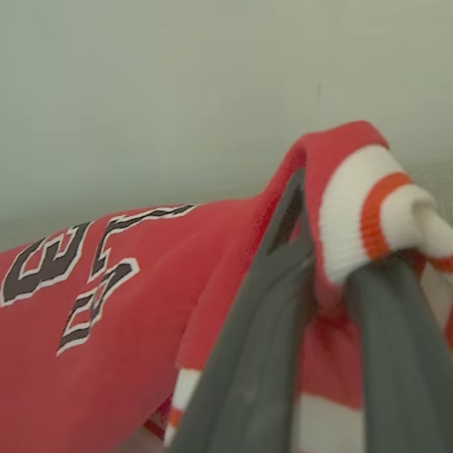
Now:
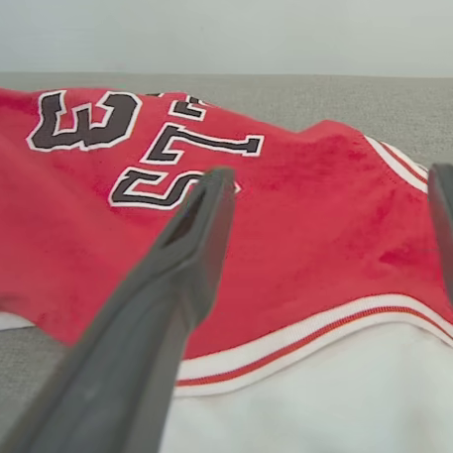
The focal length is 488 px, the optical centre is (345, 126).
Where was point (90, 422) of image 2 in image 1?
on the gripper
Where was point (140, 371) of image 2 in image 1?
on the gripper
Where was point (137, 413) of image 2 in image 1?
on the gripper
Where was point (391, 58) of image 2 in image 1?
out of view
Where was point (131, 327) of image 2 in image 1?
on the gripper
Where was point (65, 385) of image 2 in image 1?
on the gripper
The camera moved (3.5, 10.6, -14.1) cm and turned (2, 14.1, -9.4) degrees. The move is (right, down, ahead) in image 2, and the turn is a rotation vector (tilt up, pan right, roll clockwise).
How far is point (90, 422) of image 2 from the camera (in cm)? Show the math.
Same point in image 1: it moves with the camera, so can't triangulate
Depth ≈ 5.8 cm
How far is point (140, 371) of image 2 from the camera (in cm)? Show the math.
Same point in image 1: it moves with the camera, so can't triangulate
Depth ≈ 6.7 cm
